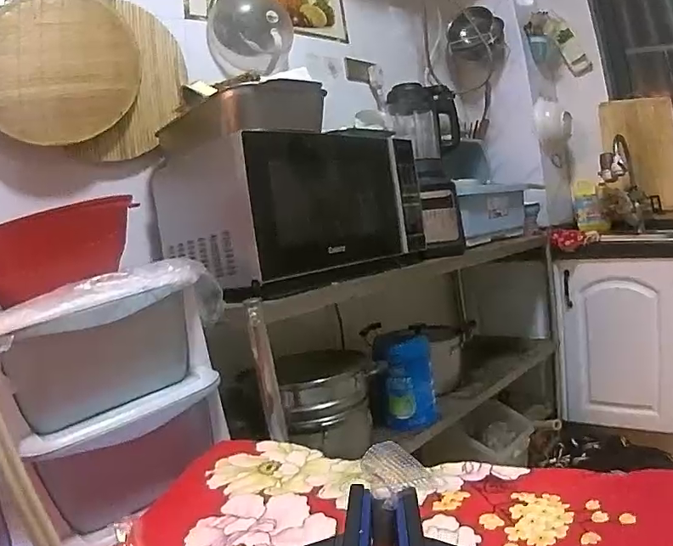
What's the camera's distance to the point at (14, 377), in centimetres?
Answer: 58
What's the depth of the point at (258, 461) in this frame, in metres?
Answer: 0.64
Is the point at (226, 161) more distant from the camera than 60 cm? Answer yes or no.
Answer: yes
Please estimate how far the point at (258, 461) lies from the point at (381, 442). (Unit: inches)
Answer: 17
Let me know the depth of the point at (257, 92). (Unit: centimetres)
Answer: 86
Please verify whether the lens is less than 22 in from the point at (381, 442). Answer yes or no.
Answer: no
